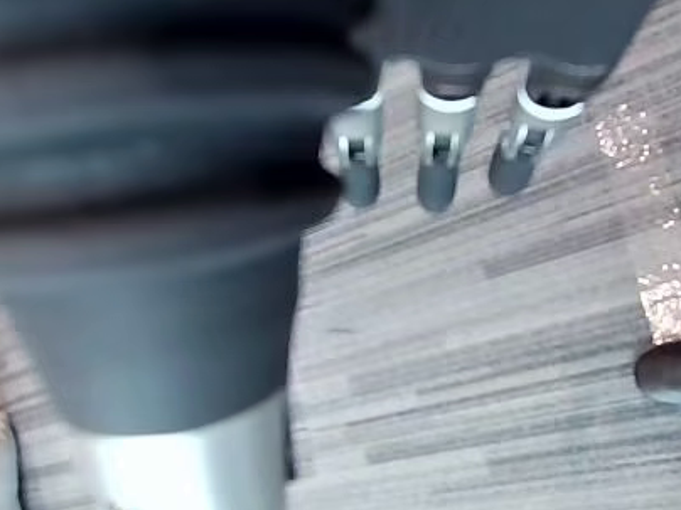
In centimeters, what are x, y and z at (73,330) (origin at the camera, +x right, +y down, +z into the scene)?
(-6.2, 1.8, 12.1)

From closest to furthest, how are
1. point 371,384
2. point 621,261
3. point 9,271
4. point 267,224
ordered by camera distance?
1. point 267,224
2. point 9,271
3. point 621,261
4. point 371,384

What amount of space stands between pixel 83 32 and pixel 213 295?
0.047 meters

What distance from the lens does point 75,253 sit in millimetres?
104

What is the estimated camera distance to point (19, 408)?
104.2 centimetres

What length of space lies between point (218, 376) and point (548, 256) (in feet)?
1.720

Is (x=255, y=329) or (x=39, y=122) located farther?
(x=255, y=329)

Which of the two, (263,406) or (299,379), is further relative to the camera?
(299,379)

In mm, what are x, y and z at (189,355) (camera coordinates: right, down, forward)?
(-37, 25, 126)

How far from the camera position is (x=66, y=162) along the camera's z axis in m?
0.100

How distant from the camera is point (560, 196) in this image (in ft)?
1.913

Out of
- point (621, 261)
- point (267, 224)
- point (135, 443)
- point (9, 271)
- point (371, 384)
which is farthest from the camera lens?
point (371, 384)

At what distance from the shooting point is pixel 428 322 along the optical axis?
2.094 feet

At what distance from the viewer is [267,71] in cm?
6.8

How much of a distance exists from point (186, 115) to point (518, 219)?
0.581m

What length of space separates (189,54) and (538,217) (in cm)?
58.1

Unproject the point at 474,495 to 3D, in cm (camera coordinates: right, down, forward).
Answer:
(16.3, 29.4, 57.7)

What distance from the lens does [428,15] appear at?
6.5cm

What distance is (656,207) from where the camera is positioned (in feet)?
1.741

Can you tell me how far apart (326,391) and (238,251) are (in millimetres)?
649

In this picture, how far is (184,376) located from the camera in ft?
0.424

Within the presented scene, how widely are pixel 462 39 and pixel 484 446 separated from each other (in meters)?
0.596

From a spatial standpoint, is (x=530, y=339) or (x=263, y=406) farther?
(x=530, y=339)
